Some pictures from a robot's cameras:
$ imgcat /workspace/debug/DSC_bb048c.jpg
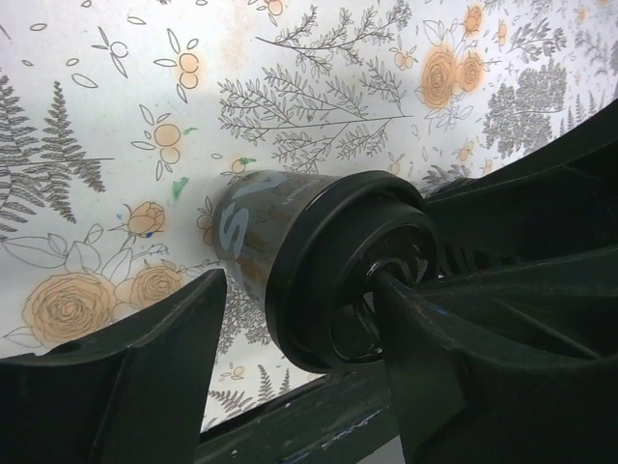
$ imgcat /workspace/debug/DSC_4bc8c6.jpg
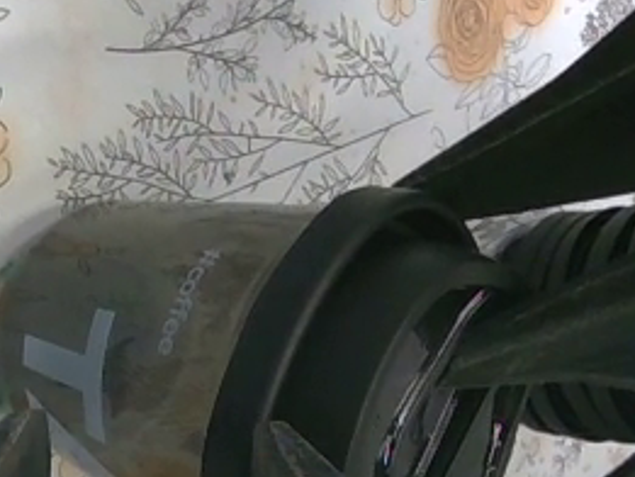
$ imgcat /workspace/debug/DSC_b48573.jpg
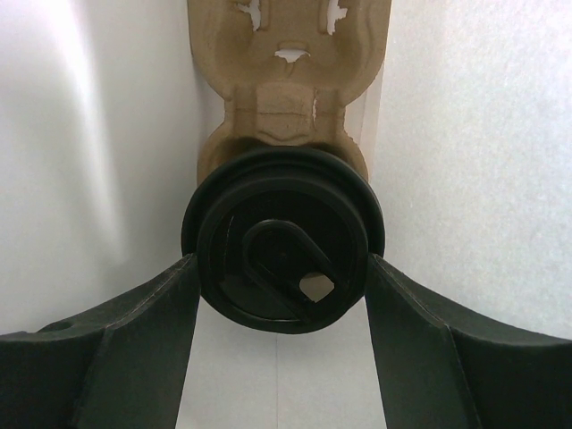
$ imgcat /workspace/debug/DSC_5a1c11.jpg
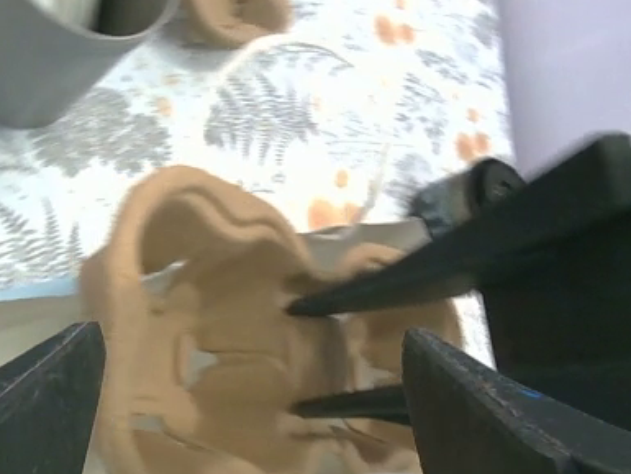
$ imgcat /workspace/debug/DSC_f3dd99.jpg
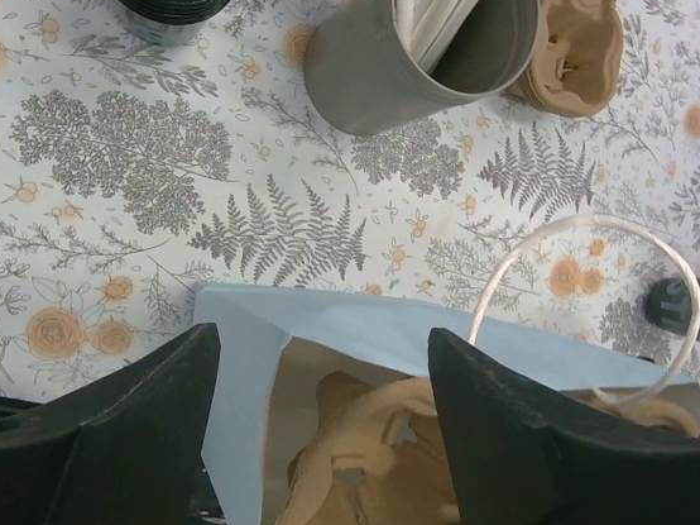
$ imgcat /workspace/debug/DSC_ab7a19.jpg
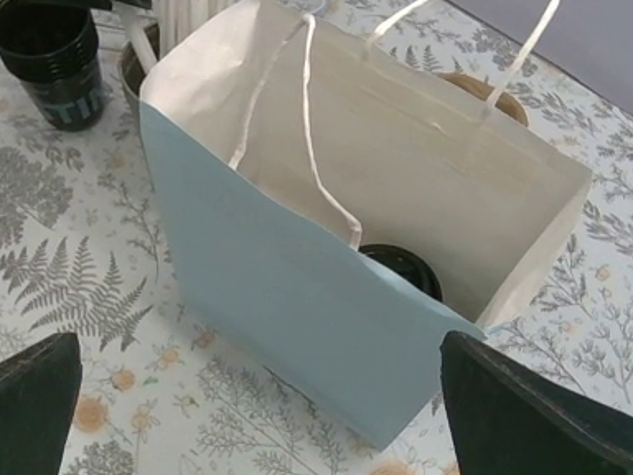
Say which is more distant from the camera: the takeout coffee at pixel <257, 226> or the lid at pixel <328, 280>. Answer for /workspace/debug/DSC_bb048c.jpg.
My answer is the takeout coffee.
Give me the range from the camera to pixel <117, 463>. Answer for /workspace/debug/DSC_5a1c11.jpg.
Somewhere near 14.7cm.
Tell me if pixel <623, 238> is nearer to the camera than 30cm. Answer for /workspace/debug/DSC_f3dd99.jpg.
no
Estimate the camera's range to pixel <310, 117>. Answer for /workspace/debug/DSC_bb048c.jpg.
Its depth is about 23.5cm.
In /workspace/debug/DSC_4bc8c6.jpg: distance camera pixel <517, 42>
38.2cm from the camera.
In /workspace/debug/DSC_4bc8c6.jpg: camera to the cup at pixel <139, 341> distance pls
Somewhere near 17.7cm.
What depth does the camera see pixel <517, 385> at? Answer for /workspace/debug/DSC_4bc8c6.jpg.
That's 19.8cm.
